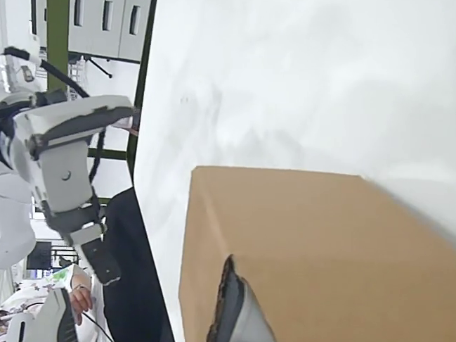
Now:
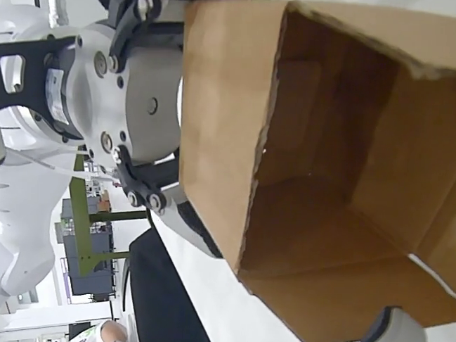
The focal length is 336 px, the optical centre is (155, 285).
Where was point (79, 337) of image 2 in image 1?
[44, 276]
